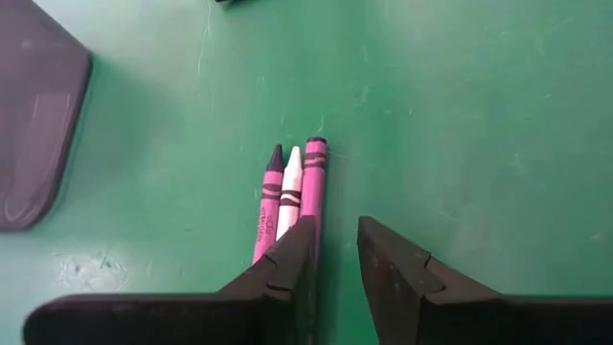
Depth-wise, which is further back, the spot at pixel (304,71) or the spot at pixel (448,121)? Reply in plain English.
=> The spot at pixel (304,71) is further.
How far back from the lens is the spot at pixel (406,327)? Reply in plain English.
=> About 0.065 meters.
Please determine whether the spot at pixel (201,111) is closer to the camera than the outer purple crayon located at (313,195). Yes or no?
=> no
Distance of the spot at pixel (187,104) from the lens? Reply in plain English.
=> Looks like 0.163 meters.
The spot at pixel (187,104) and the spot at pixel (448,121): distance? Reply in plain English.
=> roughly 0.128 meters
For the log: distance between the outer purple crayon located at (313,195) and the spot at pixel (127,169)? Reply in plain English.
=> Close to 0.106 meters.
